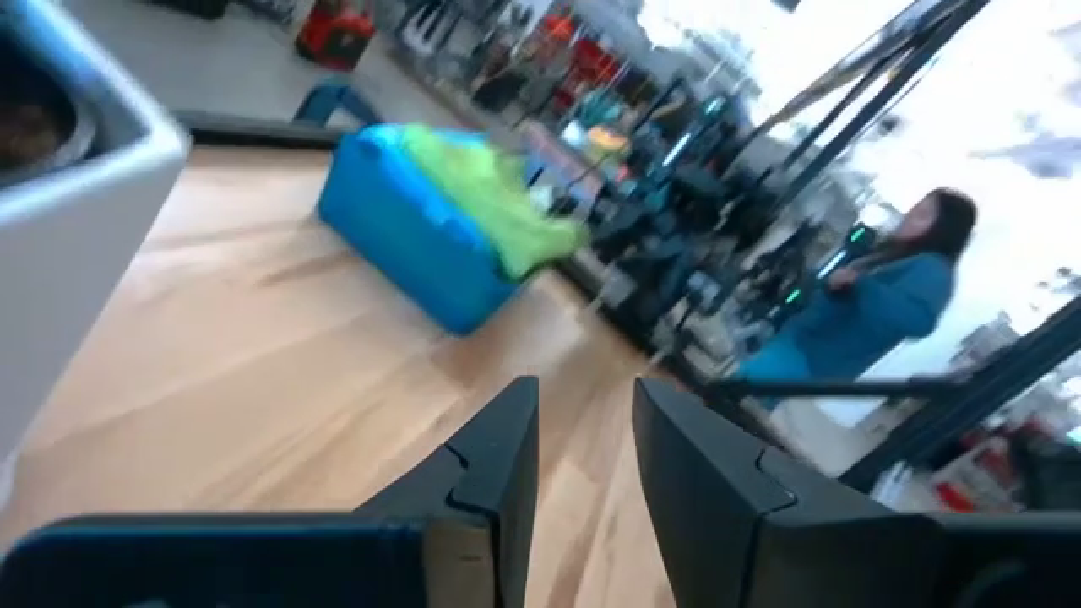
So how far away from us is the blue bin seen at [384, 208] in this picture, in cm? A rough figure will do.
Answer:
44
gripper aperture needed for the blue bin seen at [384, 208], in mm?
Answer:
84
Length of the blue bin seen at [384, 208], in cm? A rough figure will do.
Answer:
18
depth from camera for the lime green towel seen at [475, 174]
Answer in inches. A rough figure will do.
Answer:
19
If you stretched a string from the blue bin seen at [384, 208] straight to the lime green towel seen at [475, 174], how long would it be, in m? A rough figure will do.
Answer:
0.09
